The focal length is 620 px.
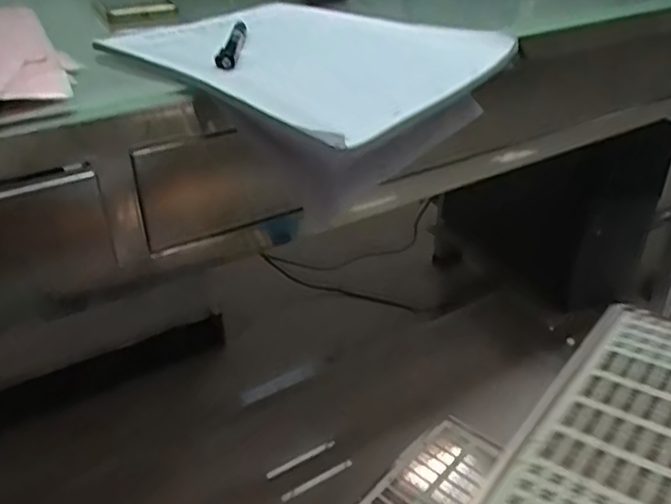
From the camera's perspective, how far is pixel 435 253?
62.83 inches

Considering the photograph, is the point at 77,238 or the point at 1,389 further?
the point at 1,389

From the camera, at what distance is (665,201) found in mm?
1145

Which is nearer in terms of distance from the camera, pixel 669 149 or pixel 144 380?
pixel 669 149

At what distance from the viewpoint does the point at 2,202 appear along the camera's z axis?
420 mm

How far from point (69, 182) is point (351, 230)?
1001 millimetres

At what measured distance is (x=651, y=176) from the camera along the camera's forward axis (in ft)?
3.744

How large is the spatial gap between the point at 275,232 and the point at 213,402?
510 millimetres

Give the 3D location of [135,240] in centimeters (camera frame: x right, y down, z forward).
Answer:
(-15.9, -0.9, 49.5)

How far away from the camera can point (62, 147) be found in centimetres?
45.9

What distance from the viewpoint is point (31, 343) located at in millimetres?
977

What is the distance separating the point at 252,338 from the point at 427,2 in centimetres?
79.1

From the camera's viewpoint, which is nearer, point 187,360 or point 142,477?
point 142,477

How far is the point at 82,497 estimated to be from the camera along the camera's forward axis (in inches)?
43.04

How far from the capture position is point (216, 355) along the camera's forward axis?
140.9cm

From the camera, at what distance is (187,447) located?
115.7 cm

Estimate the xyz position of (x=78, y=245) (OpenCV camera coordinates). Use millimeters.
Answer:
(-207, -6, 502)

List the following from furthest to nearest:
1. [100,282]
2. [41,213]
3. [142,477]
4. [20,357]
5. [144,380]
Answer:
[144,380] → [142,477] → [20,357] → [100,282] → [41,213]

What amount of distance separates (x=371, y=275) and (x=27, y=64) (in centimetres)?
116.4

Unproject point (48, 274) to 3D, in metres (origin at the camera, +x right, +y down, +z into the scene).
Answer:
(-0.238, 0.019, 0.518)

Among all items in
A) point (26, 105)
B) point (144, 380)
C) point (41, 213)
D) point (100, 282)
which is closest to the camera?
point (26, 105)

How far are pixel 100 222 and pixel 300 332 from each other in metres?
0.986

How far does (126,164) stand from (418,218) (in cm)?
115.1
